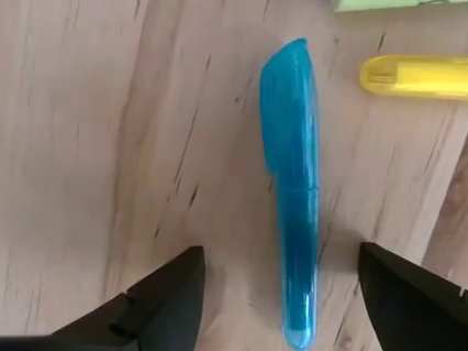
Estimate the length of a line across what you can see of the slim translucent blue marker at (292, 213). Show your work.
Actual size ≈ 8.3 cm
Endpoints: (285, 44), (299, 350)
Apparent size = √((299 - 285)² + (350 - 44)²) = 306 px
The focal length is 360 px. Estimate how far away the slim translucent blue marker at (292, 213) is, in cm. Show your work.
Distance from the camera = focal length × actual size / apparent size = 360 × 8.3 / 306 = 9.8 cm
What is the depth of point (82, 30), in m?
0.084
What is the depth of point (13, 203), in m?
0.095
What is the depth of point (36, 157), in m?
0.092
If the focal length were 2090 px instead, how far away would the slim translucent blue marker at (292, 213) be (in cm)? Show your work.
Distance from the camera = focal length × actual size / apparent size = 2090 × 8.3 / 306 = 56.7 cm
